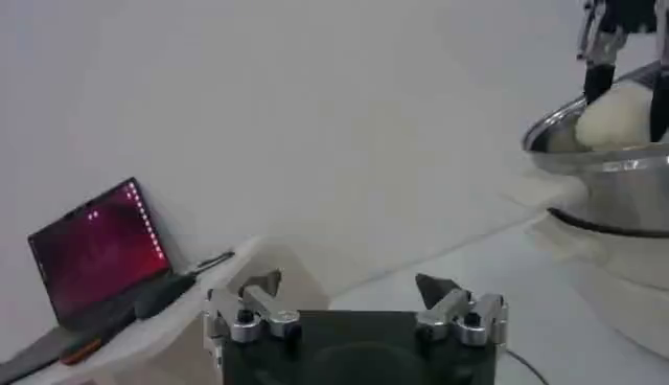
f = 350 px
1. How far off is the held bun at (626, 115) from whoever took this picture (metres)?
0.289
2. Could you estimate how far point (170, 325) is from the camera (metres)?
0.478
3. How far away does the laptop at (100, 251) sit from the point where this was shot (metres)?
0.884
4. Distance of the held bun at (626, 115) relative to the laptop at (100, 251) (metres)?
1.056
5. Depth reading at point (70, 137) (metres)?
0.867
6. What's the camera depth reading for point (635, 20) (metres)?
0.274
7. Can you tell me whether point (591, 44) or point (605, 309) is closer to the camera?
point (591, 44)
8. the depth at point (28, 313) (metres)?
1.026
